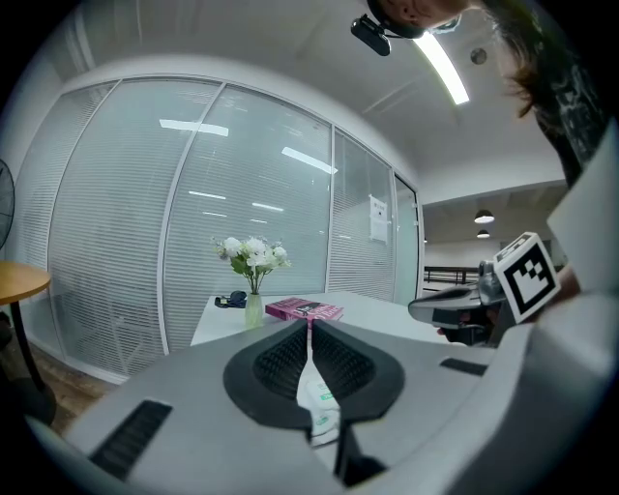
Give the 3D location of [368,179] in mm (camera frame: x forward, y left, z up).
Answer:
(1496, -671, 778)

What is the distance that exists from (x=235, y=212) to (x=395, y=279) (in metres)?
1.873

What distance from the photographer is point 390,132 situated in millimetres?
1962

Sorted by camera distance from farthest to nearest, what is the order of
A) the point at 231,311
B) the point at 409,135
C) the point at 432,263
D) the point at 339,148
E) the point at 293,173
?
the point at 432,263, the point at 409,135, the point at 339,148, the point at 293,173, the point at 231,311

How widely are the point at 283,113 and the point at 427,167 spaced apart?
9.141 feet

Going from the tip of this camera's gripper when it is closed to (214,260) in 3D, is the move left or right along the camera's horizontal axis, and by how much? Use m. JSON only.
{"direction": "left", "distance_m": 0.547}

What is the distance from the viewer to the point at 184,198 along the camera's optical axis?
0.669 metres

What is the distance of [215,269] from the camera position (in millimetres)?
753

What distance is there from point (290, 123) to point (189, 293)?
147.2 centimetres

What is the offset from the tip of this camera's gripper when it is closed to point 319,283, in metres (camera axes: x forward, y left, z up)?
(0.987, -0.077, -0.220)

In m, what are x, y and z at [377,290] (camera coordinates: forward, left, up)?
(1.491, -0.762, -0.469)

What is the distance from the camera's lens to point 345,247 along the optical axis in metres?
1.247

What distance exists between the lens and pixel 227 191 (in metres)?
0.797

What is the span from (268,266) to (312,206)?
818 mm

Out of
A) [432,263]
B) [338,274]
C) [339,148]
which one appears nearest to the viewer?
[338,274]

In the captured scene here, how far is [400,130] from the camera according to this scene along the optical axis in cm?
197.6

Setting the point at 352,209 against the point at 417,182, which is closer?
the point at 352,209

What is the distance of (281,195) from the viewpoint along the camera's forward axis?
97.1 centimetres

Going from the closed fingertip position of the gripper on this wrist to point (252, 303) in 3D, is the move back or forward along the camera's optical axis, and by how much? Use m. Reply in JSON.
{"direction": "forward", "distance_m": 0.314}

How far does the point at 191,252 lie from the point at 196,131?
2.645ft

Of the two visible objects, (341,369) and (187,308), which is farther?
(187,308)

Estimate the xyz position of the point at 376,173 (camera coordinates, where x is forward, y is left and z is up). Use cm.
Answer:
(160.6, -84.6, 92.9)

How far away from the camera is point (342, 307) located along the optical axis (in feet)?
1.660

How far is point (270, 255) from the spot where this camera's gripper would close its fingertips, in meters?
0.302

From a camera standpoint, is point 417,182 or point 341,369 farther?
point 417,182

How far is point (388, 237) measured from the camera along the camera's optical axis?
1.639 m

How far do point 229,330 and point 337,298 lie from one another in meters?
0.704
